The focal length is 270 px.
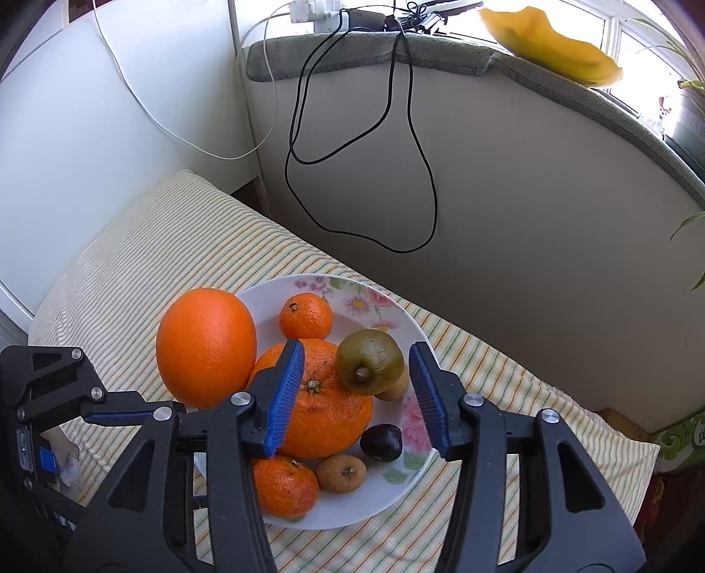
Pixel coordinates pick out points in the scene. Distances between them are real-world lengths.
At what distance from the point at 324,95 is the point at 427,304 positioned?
406 mm

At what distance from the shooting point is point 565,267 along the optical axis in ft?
0.90

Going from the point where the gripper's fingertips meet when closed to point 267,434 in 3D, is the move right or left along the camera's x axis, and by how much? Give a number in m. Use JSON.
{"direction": "left", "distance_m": 0.025}

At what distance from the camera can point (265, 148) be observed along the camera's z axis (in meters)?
0.50

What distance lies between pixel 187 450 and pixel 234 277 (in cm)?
20.7

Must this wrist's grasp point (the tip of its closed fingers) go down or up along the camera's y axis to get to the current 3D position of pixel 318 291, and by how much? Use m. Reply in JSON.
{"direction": "up", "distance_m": 0.027}

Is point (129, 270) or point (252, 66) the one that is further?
point (252, 66)

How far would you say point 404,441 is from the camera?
0.461 ft

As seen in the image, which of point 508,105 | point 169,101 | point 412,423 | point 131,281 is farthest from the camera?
point 169,101

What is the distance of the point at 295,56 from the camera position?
0.977 feet

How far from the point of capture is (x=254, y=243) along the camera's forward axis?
27.3cm

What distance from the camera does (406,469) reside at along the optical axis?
0.12 metres

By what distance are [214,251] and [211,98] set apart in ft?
1.16

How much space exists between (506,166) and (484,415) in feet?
0.93

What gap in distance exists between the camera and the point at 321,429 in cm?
11.8

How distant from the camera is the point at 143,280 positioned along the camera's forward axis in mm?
251

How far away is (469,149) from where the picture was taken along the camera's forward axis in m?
0.27

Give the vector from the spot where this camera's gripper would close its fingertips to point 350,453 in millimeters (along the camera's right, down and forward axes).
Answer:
(-3, 70, 11)

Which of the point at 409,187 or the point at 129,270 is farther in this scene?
the point at 409,187

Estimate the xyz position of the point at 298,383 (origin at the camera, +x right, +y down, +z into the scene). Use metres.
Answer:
(-0.023, 0.044, 0.107)

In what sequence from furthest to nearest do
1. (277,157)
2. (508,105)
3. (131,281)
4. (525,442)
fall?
(277,157)
(131,281)
(508,105)
(525,442)

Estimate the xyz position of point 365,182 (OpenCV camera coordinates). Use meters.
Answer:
(0.017, -0.150, 0.405)

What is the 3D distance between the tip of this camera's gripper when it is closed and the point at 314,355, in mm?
25

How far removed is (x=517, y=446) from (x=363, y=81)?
1.228 feet

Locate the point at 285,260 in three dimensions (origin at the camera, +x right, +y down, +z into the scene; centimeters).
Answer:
(-6.7, -1.8, 25.8)

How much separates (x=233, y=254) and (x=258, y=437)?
9.30 inches

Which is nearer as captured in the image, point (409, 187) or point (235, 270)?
point (235, 270)
